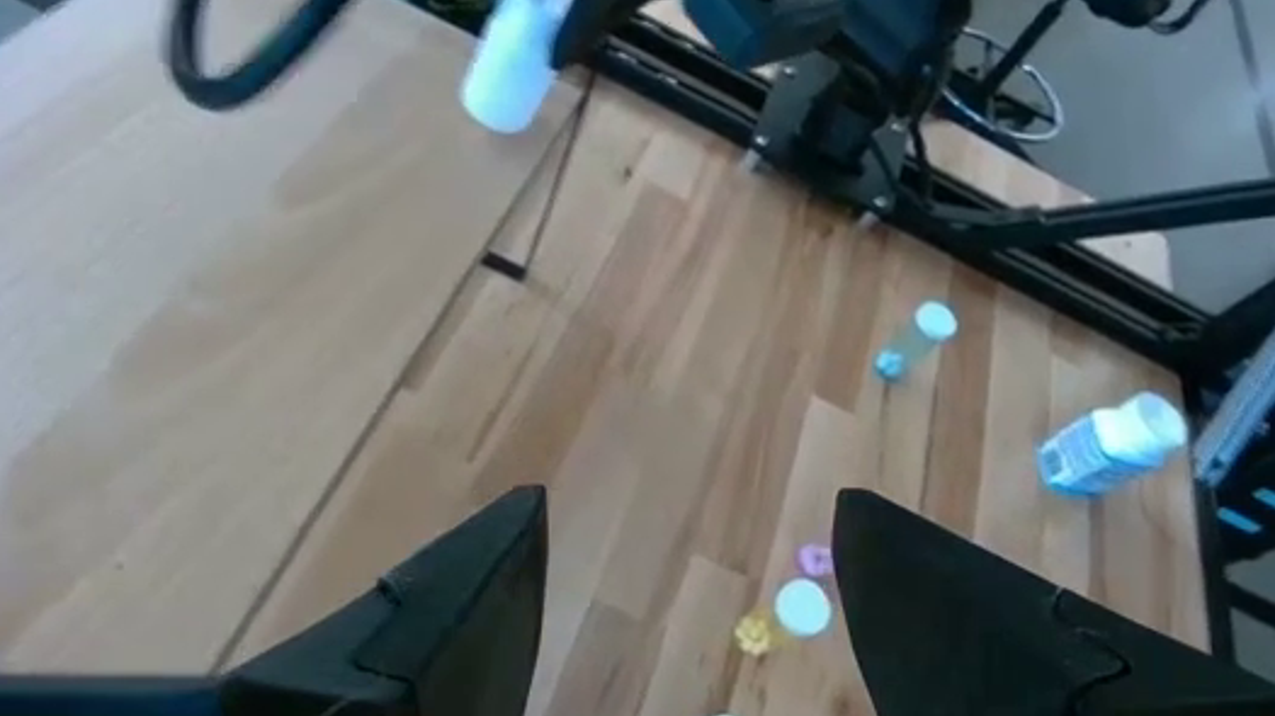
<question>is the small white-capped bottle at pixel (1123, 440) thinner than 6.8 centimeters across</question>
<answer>yes</answer>
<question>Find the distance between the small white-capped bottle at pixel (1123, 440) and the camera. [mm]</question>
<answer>503 millimeters</answer>
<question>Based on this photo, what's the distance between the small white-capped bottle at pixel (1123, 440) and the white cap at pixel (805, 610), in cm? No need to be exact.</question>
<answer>27 centimeters</answer>
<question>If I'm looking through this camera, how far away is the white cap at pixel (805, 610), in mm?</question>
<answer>379 millimeters</answer>
